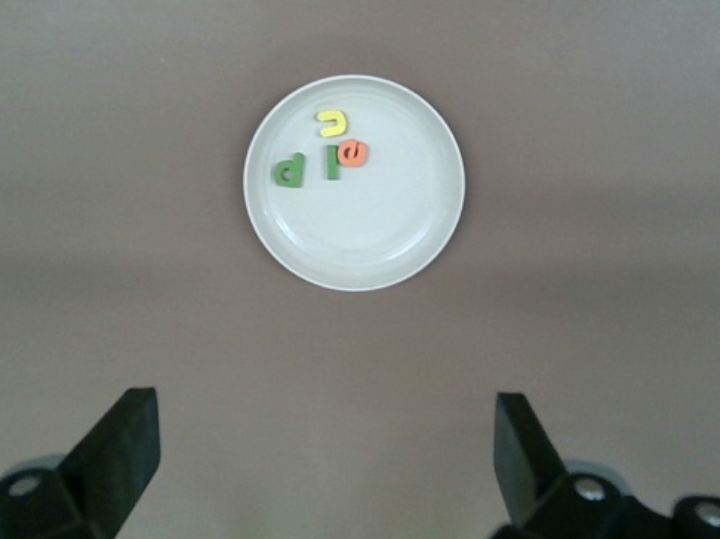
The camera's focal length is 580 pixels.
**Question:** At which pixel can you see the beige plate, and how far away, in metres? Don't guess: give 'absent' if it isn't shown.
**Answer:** 382,240, 0.545 meters

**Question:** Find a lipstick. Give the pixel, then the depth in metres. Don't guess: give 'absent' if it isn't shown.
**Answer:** absent

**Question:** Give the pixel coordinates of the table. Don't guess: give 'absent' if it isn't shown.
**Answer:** 633,17

